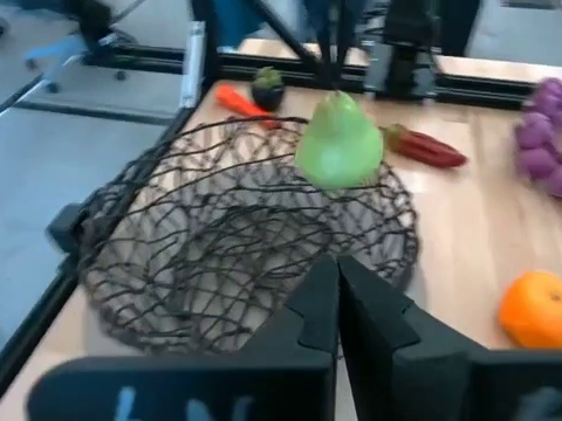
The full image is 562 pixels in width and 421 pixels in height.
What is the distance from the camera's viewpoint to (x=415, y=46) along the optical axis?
638 millimetres

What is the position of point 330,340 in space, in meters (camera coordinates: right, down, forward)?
(0.008, 0.021, 0.060)

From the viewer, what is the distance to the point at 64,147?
6.721ft

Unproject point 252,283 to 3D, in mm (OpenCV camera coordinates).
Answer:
(-31, 82, 430)

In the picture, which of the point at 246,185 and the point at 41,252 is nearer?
the point at 246,185

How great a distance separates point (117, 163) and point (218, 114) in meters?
1.44

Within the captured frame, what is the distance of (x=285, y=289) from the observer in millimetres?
422

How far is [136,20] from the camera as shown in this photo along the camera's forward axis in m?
3.14

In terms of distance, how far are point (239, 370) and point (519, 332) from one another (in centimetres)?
41.2

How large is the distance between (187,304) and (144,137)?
6.071 feet

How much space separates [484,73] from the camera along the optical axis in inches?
29.14

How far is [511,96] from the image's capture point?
666mm

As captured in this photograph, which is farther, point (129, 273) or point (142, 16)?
point (142, 16)

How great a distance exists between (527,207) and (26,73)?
318.5cm

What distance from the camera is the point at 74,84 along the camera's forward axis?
256.5cm

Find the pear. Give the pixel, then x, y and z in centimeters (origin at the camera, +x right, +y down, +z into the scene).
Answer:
(338, 144), at (4.8, -5.4, 30.7)

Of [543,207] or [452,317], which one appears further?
[543,207]

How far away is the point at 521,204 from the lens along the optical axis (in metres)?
0.50
